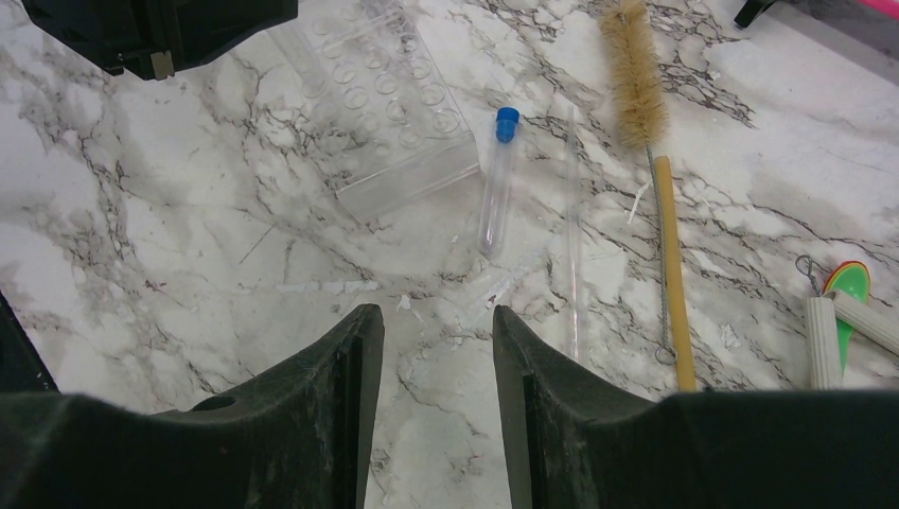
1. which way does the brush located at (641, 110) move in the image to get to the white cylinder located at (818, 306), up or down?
down
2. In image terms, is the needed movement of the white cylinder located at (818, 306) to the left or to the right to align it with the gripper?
left
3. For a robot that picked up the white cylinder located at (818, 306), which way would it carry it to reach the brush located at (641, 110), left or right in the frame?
left
